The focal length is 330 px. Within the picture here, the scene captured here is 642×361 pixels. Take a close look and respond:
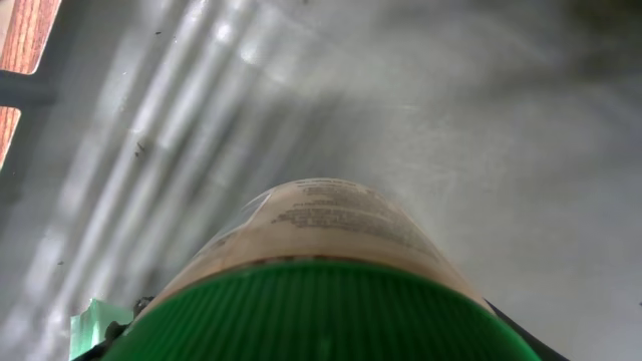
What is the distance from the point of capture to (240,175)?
0.11 meters

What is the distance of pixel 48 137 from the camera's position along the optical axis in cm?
10.0

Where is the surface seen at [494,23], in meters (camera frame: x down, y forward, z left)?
(-0.044, 0.091, -0.048)

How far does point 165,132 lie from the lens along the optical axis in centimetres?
10.6

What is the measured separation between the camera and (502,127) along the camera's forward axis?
0.312 feet

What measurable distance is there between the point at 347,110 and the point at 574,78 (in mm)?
64

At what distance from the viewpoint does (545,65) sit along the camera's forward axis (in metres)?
0.09

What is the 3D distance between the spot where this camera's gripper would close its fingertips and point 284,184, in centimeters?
3.6

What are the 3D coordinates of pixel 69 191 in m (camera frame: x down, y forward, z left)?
(0.003, 0.110, 0.086)

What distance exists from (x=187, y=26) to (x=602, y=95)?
0.12 meters

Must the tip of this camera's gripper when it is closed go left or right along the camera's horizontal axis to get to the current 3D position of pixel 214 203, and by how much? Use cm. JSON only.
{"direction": "left", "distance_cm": 3.5}

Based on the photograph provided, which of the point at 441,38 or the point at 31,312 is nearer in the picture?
the point at 441,38

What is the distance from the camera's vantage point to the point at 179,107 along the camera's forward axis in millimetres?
104

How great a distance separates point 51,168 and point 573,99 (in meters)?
0.16

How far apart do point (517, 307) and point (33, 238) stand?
0.536 ft

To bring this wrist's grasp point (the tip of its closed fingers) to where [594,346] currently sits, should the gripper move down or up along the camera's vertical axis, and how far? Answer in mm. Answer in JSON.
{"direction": "down", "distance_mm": 18}

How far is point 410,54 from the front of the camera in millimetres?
95

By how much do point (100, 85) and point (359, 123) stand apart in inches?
3.23

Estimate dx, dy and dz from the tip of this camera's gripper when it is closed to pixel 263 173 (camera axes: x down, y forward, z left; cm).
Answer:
(-3.6, 1.0, 1.8)

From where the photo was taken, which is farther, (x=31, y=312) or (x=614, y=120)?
(x=31, y=312)

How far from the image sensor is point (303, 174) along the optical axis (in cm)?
10.4

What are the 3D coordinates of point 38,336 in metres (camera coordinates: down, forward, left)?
(0.058, 0.121, 0.107)

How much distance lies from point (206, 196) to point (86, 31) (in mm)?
59

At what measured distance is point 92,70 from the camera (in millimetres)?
99
